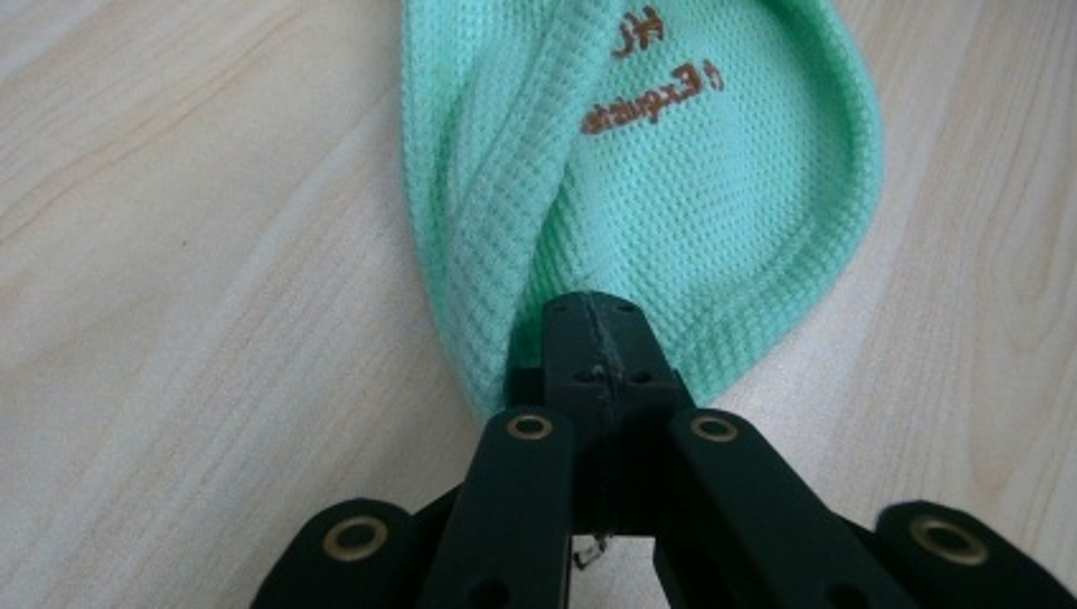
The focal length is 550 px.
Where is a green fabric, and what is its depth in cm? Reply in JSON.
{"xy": [656, 173], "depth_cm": 10.8}
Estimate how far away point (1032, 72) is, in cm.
16.3
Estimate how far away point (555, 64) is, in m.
0.098
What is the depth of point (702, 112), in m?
0.114
